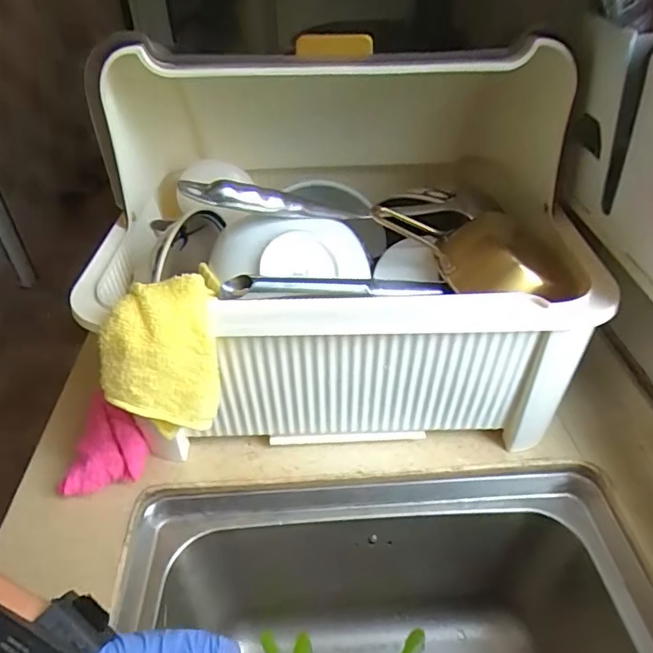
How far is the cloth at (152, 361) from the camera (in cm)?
38.5
